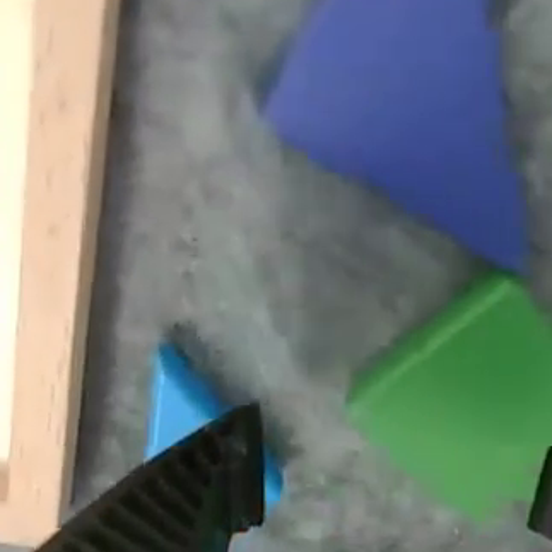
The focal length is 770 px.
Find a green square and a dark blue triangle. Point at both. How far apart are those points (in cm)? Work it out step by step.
Green square: pixel (469, 399), depth ≈ 13.0 cm
Dark blue triangle: pixel (388, 96), depth ≈ 10.9 cm
Gap across the image ≈ 4.8 cm
Depth gap = 13.0 - 10.9 = 2.1 cm
Distance = √(gap across the image² + depth gap²) = √(4.8² + 2.1²) = 5.2 cm
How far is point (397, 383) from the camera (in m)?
0.128
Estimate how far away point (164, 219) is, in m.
0.126
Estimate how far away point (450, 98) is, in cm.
10.9
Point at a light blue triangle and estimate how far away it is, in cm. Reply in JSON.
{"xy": [188, 404], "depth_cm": 13.0}
